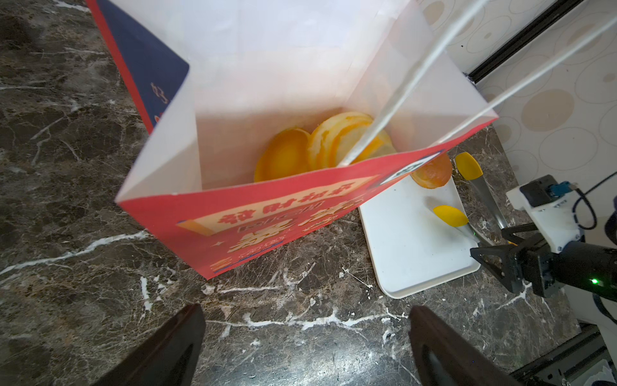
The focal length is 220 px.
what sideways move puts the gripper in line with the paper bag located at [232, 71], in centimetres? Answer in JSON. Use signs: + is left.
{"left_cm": 5.1}
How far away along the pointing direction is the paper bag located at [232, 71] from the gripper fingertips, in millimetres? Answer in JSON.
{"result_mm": 108}
